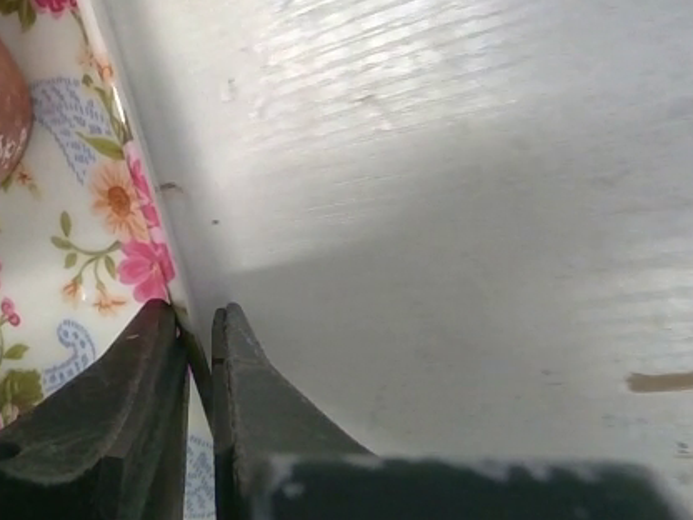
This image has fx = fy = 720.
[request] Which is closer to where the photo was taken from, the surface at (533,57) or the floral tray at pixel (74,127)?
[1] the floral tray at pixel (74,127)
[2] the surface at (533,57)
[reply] [2] the surface at (533,57)
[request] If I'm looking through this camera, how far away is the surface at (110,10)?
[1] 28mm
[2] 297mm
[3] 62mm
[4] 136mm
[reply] [4] 136mm
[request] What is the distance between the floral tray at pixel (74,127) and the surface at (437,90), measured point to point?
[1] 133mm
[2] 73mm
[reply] [2] 73mm
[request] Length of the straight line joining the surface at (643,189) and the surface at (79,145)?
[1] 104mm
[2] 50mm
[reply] [1] 104mm
